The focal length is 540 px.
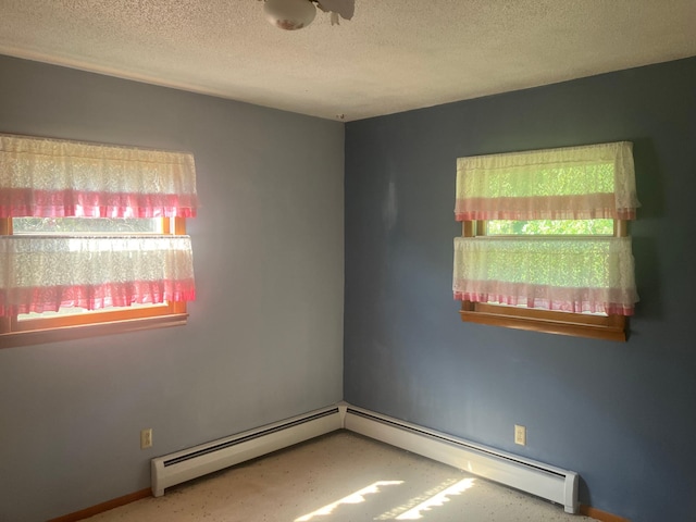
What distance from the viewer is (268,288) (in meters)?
3.71

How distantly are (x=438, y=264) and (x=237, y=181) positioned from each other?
1.43 m

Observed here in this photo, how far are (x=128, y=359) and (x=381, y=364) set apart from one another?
1.77 meters

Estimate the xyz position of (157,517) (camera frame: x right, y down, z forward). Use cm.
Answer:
(-101, 135, 287)

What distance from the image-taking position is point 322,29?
2.22 meters

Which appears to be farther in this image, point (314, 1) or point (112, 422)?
point (112, 422)

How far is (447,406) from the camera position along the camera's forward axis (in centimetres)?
359

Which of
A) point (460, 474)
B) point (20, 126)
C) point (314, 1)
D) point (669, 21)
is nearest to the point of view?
point (314, 1)

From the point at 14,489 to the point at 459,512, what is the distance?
226 cm

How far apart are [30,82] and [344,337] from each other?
2.65 m

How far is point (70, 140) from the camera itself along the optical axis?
2.75 metres

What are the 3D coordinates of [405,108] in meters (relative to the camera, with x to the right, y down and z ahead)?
(0.39, -1.03, 3.67)

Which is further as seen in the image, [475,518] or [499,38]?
[475,518]

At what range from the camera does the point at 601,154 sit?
9.18 ft

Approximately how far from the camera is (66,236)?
2.71 m

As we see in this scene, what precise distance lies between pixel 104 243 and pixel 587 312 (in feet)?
8.48

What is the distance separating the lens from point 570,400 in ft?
9.91

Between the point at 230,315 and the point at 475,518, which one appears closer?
the point at 475,518

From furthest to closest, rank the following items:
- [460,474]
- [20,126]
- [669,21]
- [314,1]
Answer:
[460,474]
[20,126]
[669,21]
[314,1]

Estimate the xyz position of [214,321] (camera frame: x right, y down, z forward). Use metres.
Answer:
(-0.84, 0.38, 3.42)

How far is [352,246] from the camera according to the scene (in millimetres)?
4164

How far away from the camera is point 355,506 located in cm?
300

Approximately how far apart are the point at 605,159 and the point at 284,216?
2.04 m
